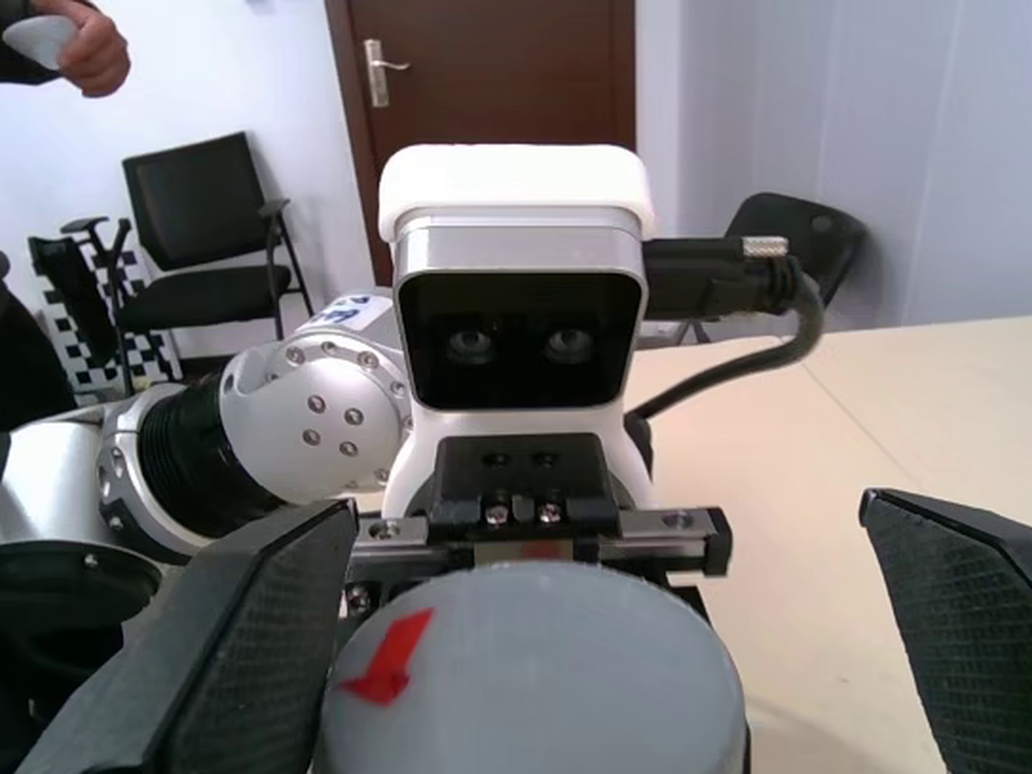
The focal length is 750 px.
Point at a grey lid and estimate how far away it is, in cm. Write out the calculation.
Location: (532, 712)
Edges: (319, 736), (746, 736)
Apparent size = 746 − 319 = 427 px
True size ≈ 4.6 cm
Distance = focal length × true size ÷ apparent size = 750 × 4.6 ÷ 427 = 8.1 cm
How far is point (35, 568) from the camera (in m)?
0.25
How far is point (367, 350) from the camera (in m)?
0.23
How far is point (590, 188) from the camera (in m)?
0.14
